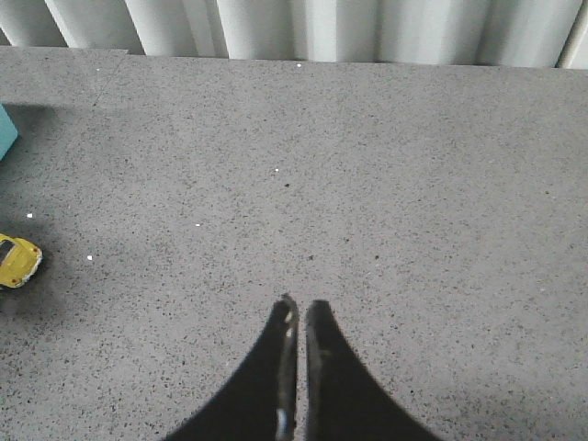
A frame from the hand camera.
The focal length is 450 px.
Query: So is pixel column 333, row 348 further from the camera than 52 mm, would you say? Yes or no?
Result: Yes.
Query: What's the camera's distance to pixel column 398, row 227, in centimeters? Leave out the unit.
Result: 43.1
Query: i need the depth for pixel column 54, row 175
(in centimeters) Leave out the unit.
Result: 50.9
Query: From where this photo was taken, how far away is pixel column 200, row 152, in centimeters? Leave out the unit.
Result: 51.6
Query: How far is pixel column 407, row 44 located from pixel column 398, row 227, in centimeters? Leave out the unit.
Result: 27.7
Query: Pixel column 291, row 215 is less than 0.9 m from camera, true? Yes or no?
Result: Yes.
